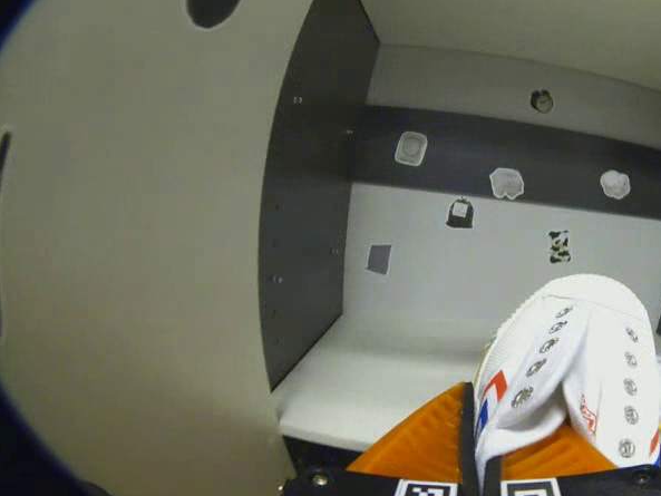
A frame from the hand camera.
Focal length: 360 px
Query: How far is the spot at x=376, y=265 from the spot at x=416, y=308, in millimetres?
Result: 91 mm
Query: Report the depth value at the spot at x=474, y=298. Answer in millimetres.
Result: 470 mm
Query: Where along the depth axis is the spot at x=361, y=203, counting from the camera, in millimetres?
Result: 497 mm
Query: Depth estimate for the spot at x=416, y=308, please. Answer in millimetres.
Result: 502 mm
Query: Camera distance of the spot at x=328, y=274, in millimetres?
Result: 458 mm
